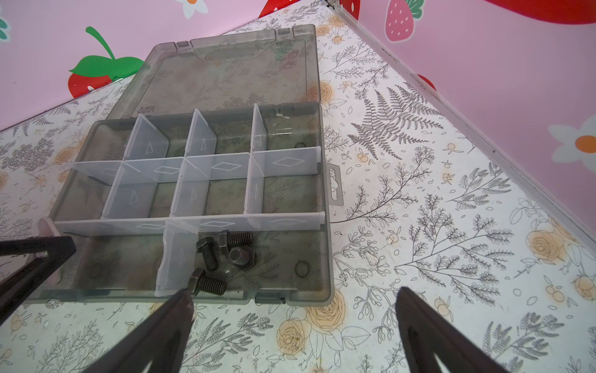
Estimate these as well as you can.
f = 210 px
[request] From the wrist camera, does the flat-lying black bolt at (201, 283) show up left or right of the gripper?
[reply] Left
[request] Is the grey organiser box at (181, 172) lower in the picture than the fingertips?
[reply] No
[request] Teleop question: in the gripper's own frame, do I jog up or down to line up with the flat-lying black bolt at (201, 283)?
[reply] Down
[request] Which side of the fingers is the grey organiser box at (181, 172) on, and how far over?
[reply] 120 mm to the left
